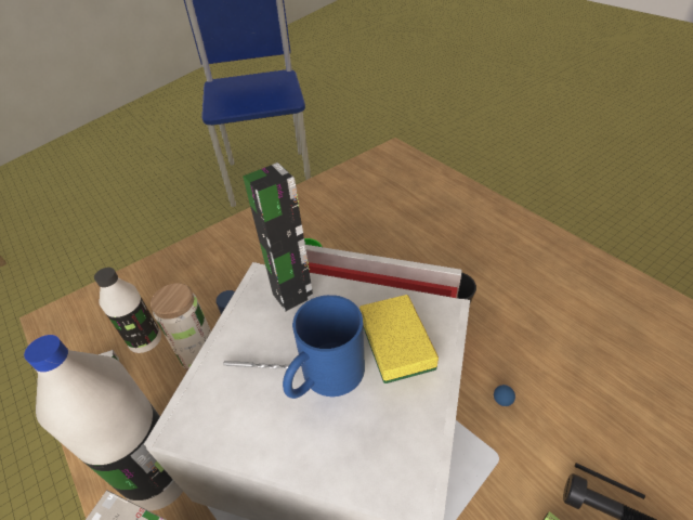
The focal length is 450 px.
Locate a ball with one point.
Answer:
(504, 395)

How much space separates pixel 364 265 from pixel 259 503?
0.350 metres

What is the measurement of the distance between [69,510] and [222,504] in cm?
100.2

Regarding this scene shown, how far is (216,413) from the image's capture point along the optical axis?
1.672 feet

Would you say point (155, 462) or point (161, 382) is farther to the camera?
point (161, 382)

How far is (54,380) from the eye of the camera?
1.373ft

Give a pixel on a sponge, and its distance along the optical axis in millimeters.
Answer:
(397, 339), 536 millimeters

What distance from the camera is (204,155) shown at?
2.556 m

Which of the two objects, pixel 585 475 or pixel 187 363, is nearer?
pixel 585 475

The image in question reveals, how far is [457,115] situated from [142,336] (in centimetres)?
243.7

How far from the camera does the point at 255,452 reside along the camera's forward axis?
47.6 centimetres

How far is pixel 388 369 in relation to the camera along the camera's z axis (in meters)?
0.508

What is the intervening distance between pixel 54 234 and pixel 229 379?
2.022m

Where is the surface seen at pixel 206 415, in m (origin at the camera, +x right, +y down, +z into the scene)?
(-0.158, 0.175, 0.508)

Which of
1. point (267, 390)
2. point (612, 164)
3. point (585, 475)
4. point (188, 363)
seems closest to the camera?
point (267, 390)

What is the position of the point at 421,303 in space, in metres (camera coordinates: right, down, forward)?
(0.101, 0.059, 0.606)

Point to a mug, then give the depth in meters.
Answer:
(327, 332), 0.548 meters

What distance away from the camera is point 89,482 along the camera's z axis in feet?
2.060

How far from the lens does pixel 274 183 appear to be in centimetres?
47.8

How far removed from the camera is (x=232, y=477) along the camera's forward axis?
1.537 feet
